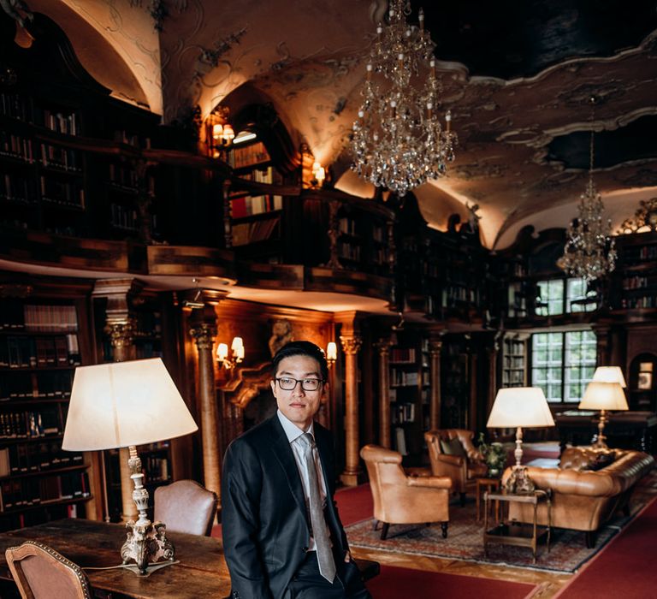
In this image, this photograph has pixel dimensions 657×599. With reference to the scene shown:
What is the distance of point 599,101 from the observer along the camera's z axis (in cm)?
793

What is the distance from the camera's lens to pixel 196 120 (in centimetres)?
646

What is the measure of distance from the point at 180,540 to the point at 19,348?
301cm

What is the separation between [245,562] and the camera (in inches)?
74.5

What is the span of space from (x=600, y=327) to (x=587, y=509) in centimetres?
824

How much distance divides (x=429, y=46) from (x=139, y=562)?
14.2 feet

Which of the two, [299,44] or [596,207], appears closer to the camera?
[299,44]

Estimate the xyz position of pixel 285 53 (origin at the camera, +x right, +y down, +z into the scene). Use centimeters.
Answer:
(-49, -279, 648)

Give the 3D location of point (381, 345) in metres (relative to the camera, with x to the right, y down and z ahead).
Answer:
(0.89, 0.76, 9.45)

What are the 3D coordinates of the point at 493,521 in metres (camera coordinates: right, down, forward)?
(1.85, 2.50, 6.41)

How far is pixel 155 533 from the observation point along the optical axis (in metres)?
2.58

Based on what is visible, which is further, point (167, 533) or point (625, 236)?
point (625, 236)

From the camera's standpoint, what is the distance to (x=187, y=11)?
586 cm

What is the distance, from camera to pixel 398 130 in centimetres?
458

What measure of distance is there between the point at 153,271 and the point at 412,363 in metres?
6.59

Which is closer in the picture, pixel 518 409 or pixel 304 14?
pixel 518 409

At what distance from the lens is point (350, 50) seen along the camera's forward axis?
6445 millimetres

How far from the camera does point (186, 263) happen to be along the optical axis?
521 cm

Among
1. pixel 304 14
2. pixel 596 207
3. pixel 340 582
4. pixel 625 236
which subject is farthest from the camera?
pixel 625 236

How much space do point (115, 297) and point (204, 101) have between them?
105 inches

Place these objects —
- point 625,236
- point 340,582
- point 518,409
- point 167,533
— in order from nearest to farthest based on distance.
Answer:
point 340,582
point 167,533
point 518,409
point 625,236

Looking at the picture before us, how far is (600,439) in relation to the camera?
7.22 meters

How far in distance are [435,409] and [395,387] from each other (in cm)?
113
